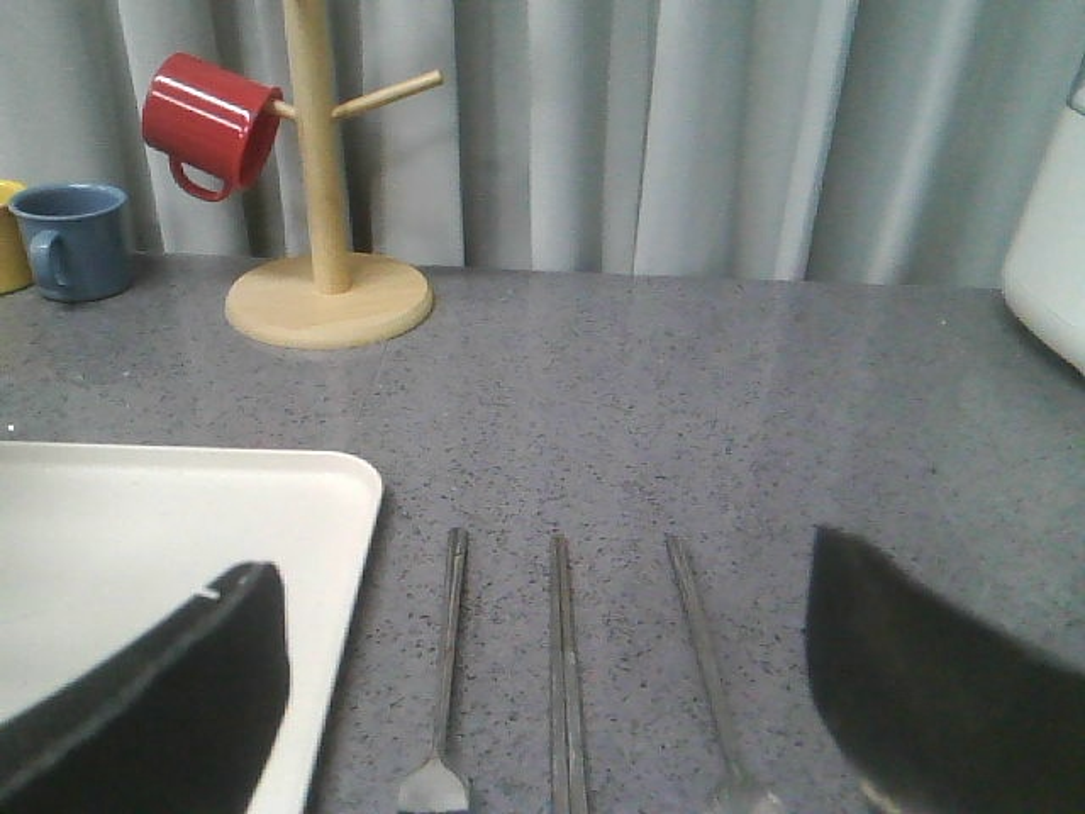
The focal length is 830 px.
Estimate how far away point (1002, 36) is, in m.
0.627
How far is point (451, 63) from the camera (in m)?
0.624
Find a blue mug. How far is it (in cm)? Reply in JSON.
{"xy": [70, 221], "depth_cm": 57.5}
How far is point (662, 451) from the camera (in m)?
0.479
